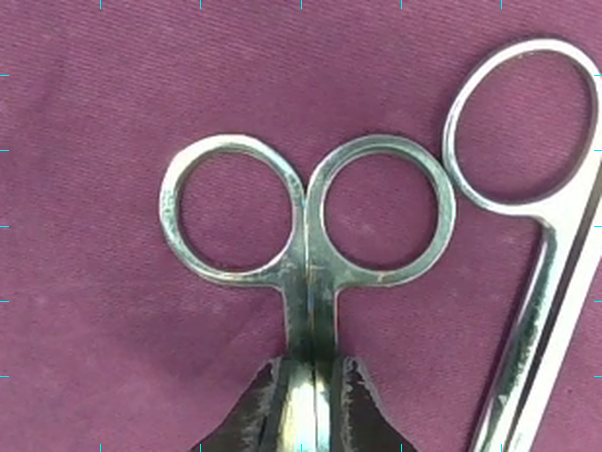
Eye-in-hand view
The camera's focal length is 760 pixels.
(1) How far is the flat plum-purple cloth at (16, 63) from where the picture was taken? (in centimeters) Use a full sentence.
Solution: Relative to the camera, the flat plum-purple cloth at (16, 63) sits at a depth of 13 centimetres.
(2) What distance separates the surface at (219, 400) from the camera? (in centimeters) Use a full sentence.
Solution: In this image, the depth of the surface at (219, 400) is roughly 15 centimetres.
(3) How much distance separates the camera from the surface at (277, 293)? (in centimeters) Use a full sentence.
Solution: From the lens, the surface at (277, 293) is about 14 centimetres away.
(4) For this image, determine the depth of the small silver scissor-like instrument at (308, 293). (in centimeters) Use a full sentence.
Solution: From the lens, the small silver scissor-like instrument at (308, 293) is about 14 centimetres away.
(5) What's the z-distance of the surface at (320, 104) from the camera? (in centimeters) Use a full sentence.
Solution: Relative to the camera, the surface at (320, 104) sits at a depth of 13 centimetres.
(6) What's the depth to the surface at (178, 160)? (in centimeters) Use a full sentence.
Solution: Relative to the camera, the surface at (178, 160) sits at a depth of 14 centimetres.
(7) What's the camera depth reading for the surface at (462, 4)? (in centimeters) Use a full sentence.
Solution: Looking through the camera, the surface at (462, 4) is about 12 centimetres away.
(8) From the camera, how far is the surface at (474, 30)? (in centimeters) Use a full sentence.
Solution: In camera coordinates, the surface at (474, 30) has a depth of 12 centimetres.
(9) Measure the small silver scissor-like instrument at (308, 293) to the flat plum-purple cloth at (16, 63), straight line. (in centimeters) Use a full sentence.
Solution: The distance separating the small silver scissor-like instrument at (308, 293) and the flat plum-purple cloth at (16, 63) is roughly 6 centimetres.
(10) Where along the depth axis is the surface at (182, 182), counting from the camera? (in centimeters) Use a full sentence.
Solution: Along the camera's viewing axis, the surface at (182, 182) is 14 centimetres out.
